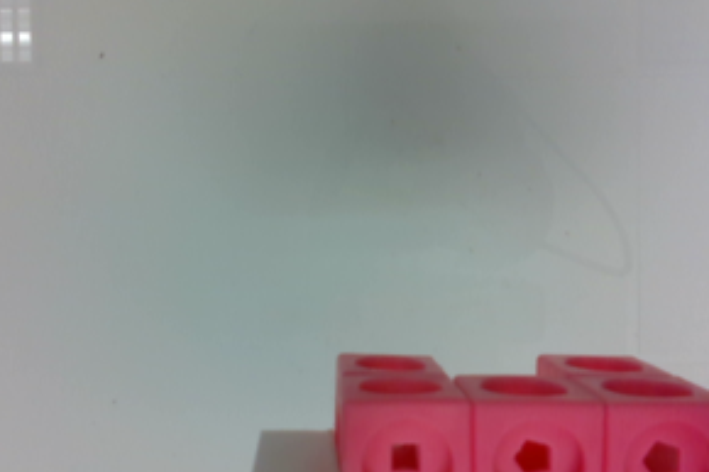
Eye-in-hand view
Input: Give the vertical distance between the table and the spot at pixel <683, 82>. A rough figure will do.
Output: 0 cm
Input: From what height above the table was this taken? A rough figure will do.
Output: 23 cm
